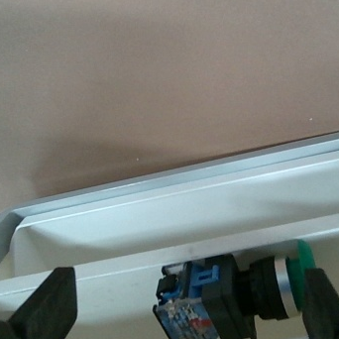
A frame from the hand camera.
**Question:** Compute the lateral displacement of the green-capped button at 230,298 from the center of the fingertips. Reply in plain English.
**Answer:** Lining my fingers up with the green-capped button at 230,298 takes a sideways move of 1.8 cm right.

